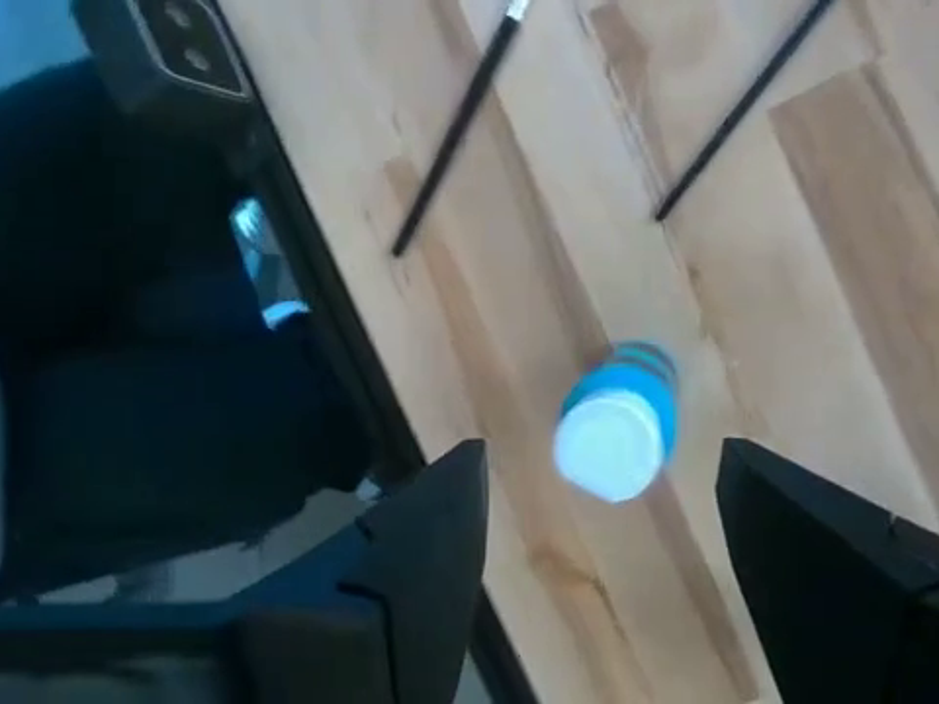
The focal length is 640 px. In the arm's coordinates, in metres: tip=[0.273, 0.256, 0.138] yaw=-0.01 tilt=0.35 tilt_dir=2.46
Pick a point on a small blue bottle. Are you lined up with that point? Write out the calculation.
Small blue bottle: pixel (613, 425)
Spot straight below the gripper: (659, 387)
Gap right in the picture ≈ -0.009 m
Gap up in the picture ≈ -0.007 m
Picture right, in the arm's axes = (cos(yaw), sin(yaw)) = (cos(-0.01), sin(-0.01)) = (1.000, -0.010)
Picture up, in the arm's axes = (-sin(yaw), cos(yaw)) = (0.010, 1.000)
Move = gap right × picture right + gap up × picture up = -0.009 × (1.000, -0.010) + (-0.007) × (0.010, 1.000) = (-0.009, -0.007) m
Target = tip + move = (0.273, 0.256) + (-0.009, -0.007) = (0.264, 0.249) m
Length of the move = √((-0.009)² + (-0.007)²) = 0.011 m
Lined up (within 0.02 m)? 0.011 < 0.02, so yes
